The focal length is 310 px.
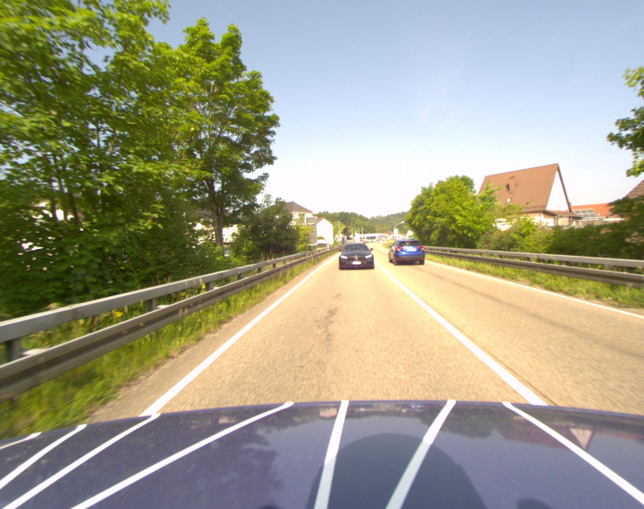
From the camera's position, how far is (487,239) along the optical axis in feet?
58.0

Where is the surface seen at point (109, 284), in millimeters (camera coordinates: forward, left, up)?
(6843, 4301, -609)

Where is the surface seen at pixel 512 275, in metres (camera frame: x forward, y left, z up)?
(10.77, -6.87, -0.76)

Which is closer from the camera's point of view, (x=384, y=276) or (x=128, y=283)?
(x=128, y=283)

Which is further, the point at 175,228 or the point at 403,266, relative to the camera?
the point at 403,266

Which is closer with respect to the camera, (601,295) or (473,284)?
(601,295)

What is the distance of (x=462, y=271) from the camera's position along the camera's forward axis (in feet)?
48.0

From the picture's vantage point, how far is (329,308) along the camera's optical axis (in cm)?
789

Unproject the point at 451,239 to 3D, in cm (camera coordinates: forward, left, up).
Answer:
(2288, -980, 111)

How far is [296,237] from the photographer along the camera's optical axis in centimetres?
2059

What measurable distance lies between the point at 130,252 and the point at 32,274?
150 centimetres

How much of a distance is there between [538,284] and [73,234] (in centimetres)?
1166

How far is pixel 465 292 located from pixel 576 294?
272cm

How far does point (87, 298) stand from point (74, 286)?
0.46 meters

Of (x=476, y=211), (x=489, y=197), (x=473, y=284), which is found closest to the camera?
(x=473, y=284)

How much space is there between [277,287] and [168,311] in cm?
388

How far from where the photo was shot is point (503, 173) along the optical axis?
44.1 meters

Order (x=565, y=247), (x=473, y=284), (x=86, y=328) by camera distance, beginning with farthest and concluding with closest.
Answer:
(x=565, y=247), (x=473, y=284), (x=86, y=328)

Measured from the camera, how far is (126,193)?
8.19 meters

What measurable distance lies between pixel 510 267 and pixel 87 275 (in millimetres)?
12303

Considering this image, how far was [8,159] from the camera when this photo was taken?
231 inches

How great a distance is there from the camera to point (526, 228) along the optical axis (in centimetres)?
1391

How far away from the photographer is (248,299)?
8.49 metres
